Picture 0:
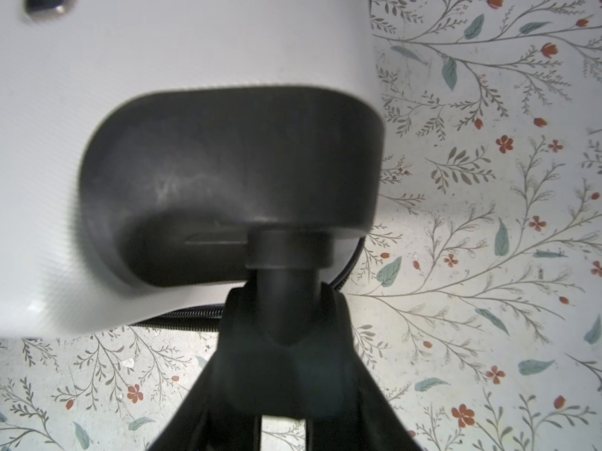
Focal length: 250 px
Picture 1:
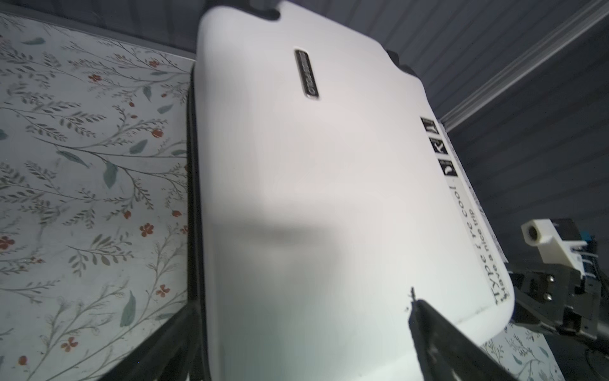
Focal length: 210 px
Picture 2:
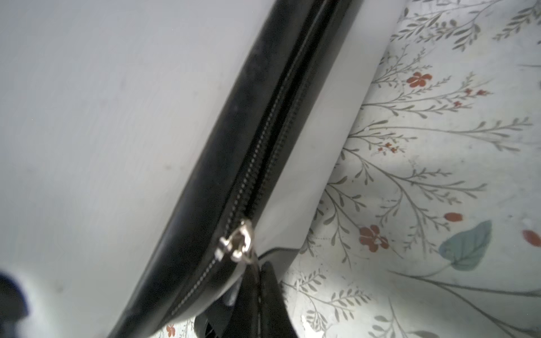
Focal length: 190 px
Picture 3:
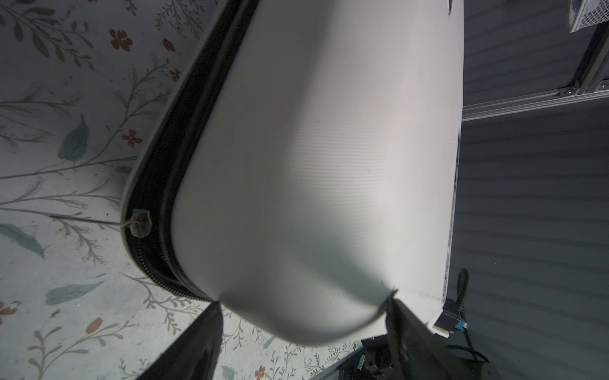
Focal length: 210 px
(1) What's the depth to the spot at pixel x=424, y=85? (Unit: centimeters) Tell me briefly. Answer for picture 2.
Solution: It's about 15.2 centimeters away.
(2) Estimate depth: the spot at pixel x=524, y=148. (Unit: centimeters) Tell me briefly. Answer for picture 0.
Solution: About 26.7 centimeters.
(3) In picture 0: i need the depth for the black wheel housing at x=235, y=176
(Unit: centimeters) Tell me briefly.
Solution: Looks like 5.4 centimeters.
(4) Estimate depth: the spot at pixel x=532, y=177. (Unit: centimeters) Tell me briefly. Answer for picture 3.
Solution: Estimated at 63.5 centimeters.
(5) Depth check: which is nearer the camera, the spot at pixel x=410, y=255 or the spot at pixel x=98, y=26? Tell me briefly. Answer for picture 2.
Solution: Should be the spot at pixel x=98, y=26.
